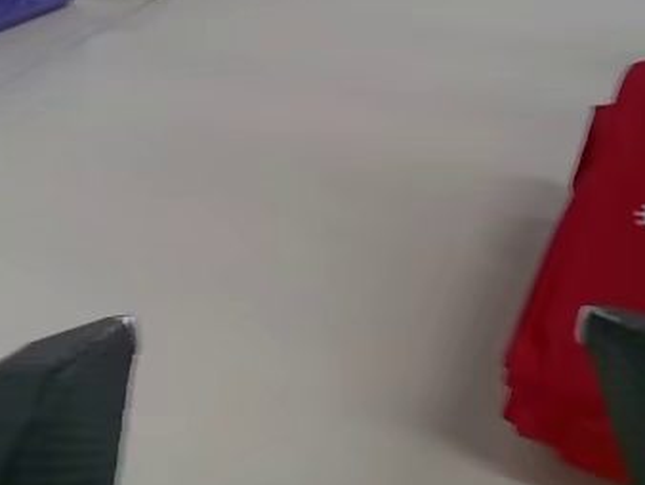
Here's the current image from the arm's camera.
Operator: How much farther into the scene does the spot at pixel (575, 262) lie than the spot at pixel (37, 396)? No need to be exact.
Robot: The spot at pixel (575, 262) is 12 centimetres farther back.
Operator: Compute the depth of the spot at pixel (8, 48) in camera coordinates. No need to be exact.
Robot: Close to 43 centimetres.
Operator: What's the camera's distance to the spot at pixel (29, 56)? No need to be exact.
Robot: That's 42 centimetres.
Operator: Do you think the spot at pixel (415, 346) or the spot at pixel (2, 136) is closer to the camera?
Robot: Closer: the spot at pixel (415, 346)
Operator: How far does the spot at pixel (466, 358) lie from the point of view of this shot? No need to be exact.
Robot: Around 22 centimetres.
